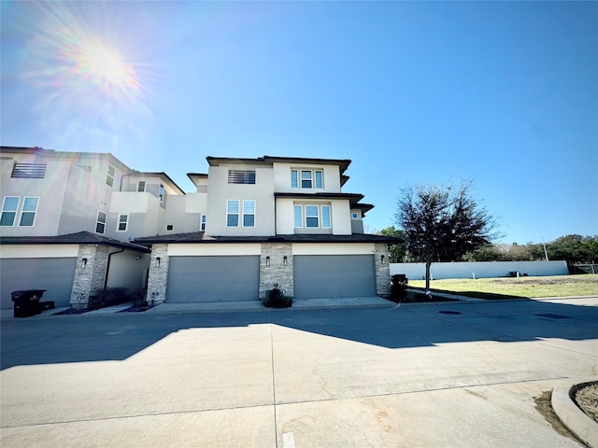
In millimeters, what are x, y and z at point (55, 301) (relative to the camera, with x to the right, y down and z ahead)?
(-13365, 4233, 13336)

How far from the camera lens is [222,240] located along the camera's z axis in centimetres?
1465

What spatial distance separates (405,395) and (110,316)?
1276cm

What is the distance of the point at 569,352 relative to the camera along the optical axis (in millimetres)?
5723

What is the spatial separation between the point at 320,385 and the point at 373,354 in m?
2.08

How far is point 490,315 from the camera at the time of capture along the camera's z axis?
1040 cm

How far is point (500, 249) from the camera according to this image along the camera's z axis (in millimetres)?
50688

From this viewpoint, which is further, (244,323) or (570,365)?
(244,323)

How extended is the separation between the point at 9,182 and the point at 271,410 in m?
22.3

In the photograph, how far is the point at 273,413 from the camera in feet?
11.2

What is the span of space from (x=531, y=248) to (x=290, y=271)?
204ft

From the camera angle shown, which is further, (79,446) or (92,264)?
(92,264)

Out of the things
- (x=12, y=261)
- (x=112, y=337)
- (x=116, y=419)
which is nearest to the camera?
(x=116, y=419)

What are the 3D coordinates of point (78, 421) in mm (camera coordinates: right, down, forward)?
(-3060, 2737, 3363)

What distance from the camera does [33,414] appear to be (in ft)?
11.7

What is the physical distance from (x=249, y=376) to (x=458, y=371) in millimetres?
4051

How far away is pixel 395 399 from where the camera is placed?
3.74 meters

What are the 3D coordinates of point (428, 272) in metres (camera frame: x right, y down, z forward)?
(8.81, 3.28, 16.53)

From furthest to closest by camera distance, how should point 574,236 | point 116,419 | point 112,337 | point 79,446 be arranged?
point 574,236 → point 112,337 → point 116,419 → point 79,446

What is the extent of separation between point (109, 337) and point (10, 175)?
53.6 feet

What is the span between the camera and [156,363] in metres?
5.46

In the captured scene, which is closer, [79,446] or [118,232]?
[79,446]

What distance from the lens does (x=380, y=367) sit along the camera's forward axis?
4.98 meters
